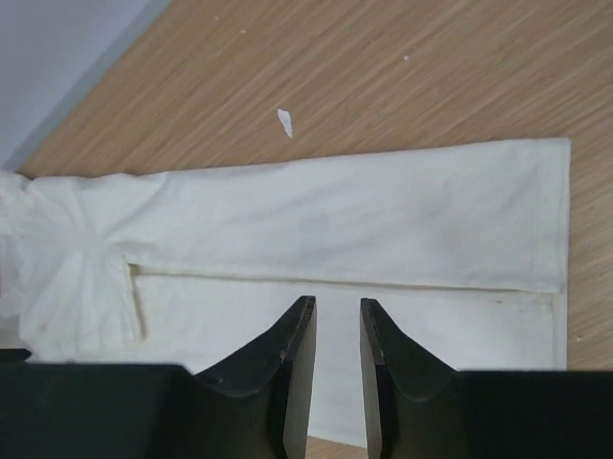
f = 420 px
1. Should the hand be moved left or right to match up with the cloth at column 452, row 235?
Right
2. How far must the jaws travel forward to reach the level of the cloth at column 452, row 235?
Around 13.6 cm
